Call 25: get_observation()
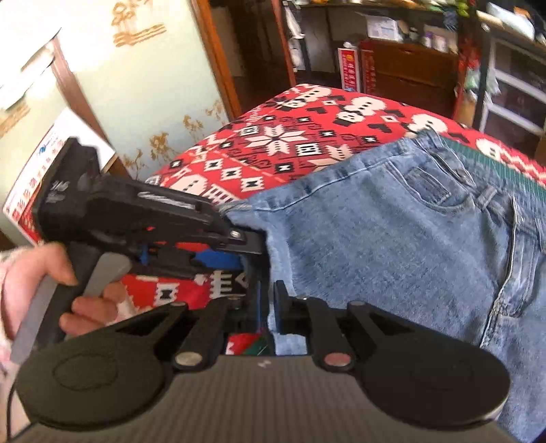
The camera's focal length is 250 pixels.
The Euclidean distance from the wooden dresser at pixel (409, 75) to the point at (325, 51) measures 89.1 centimeters.
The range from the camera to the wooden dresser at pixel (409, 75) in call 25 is 104.1 centimeters.
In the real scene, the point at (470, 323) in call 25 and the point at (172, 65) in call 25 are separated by 142.1 centimeters, point to point.
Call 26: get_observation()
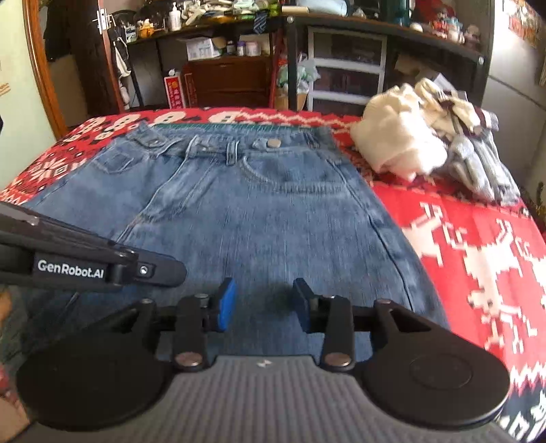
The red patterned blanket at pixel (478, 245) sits 18.5 centimeters from the camera.
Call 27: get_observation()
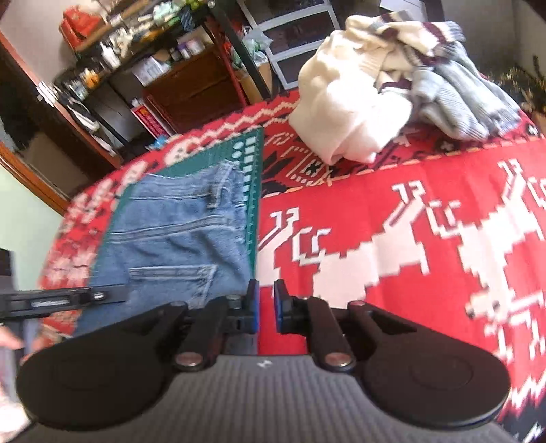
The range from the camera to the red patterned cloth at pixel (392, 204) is 18.8 centimeters.
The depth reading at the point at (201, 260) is 21.5 centimeters.
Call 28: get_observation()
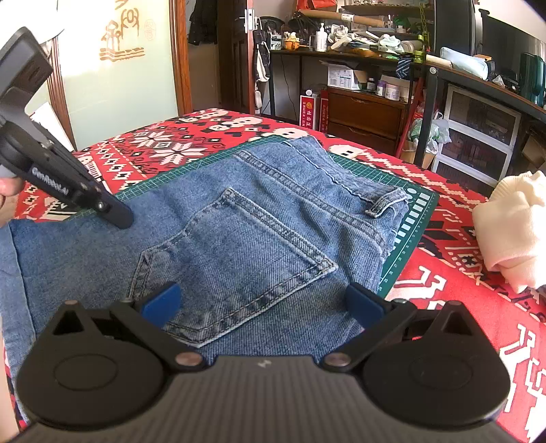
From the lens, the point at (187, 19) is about 201.5 centimeters away.
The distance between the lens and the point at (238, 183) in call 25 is 33.8 centimeters.
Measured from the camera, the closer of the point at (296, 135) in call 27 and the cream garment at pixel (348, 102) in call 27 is the cream garment at pixel (348, 102) in call 27.
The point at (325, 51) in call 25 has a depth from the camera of 164.9 centimeters.
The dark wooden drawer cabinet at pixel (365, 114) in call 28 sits 124.6 centimeters from the camera.
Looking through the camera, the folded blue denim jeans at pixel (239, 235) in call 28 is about 18.7 centimeters away.
